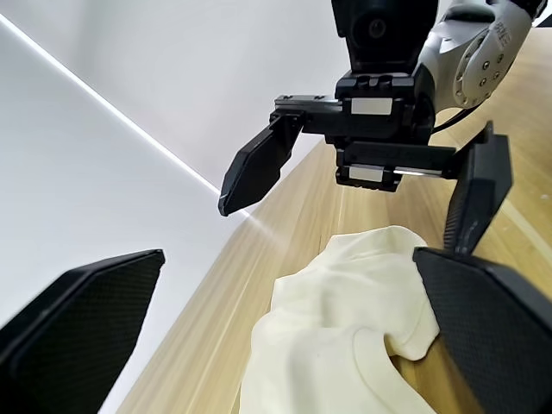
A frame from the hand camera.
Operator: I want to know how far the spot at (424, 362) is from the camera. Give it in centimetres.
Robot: The camera is 15.9 centimetres from the spot at (424, 362).
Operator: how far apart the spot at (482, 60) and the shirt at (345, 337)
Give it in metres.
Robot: Estimated: 0.228 metres.
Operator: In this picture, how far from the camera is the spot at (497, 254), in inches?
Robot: Its depth is about 6.6 inches.
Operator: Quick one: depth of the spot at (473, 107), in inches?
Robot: 8.5 inches.
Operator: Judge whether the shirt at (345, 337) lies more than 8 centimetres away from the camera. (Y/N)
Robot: Y
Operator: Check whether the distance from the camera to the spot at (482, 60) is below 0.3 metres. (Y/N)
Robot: Y
